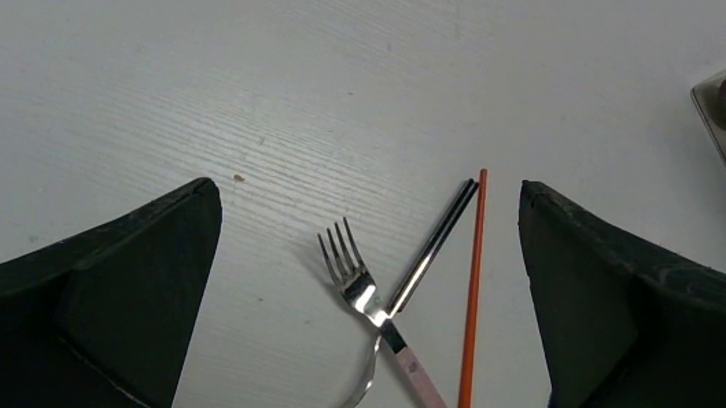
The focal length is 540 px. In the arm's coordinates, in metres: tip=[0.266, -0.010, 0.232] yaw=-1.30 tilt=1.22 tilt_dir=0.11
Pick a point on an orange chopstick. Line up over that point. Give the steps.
Orange chopstick: pixel (465, 397)
Where the gripper would land: (243, 251)
Gap right in the image ≈ 0.158 m
Gap up in the image ≈ -0.095 m
Image right, in the arm's axes = (cos(yaw), sin(yaw)) = (cos(-1.30), sin(-1.30)) = (0.267, -0.964)
Image up, in the arm's axes = (-sin(yaw), cos(yaw)) = (0.964, 0.267)
Move = gap right × image right + gap up × image up = 0.158 × (0.267, -0.964) + (-0.095) × (0.964, 0.267) = (-0.049, -0.178) m
New position = tip + move = (0.266, -0.010) + (-0.049, -0.178) = (0.217, -0.188) m
Distance to move = √((-0.049)² + (-0.178)²) = 0.185 m
Lined up before the move (within 0.02 m)? 0.185 ≥ 0.02, so no
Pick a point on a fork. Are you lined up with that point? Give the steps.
Fork: pixel (352, 278)
Where the gripper would land: (243, 251)
Gap right in the image ≈ 0.071 m
Gap up in the image ≈ -0.016 m
Image right, in the arm's axes = (cos(yaw), sin(yaw)) = (cos(-1.30), sin(-1.30)) = (0.267, -0.964)
Image up, in the arm's axes = (-sin(yaw), cos(yaw)) = (0.964, 0.267)
Move = gap right × image right + gap up × image up = 0.071 × (0.267, -0.964) + (-0.016) × (0.964, 0.267) = (0.004, -0.073) m
New position = tip + move = (0.266, -0.010) + (0.004, -0.073) = (0.270, -0.083) m
Distance to move = √(0.004² + (-0.073)²) = 0.073 m
Lined up (within 0.02 m)? 0.073 ≥ 0.02, so no
